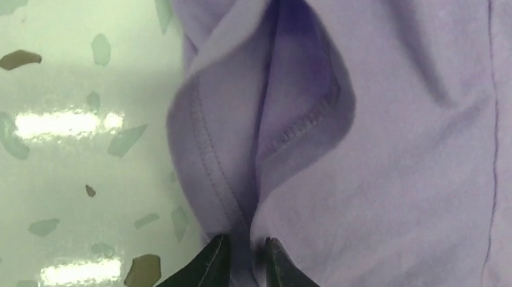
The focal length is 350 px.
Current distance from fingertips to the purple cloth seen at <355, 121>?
0.072 m
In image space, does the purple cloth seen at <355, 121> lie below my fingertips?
no
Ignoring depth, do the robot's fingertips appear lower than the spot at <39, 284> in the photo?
no
